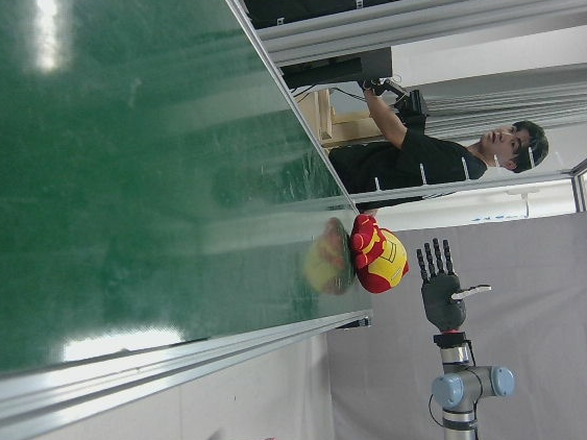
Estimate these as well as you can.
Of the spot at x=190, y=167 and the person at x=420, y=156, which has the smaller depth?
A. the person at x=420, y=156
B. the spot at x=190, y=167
B
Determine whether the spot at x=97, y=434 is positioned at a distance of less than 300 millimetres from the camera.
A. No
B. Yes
A
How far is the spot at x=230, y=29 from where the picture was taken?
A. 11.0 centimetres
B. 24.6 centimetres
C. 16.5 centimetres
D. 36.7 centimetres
D
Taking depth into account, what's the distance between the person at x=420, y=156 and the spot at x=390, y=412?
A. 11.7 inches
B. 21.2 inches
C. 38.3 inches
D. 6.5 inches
C
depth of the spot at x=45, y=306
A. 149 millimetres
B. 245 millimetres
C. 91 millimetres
A
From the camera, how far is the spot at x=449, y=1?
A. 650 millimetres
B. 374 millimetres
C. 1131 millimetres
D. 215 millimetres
A
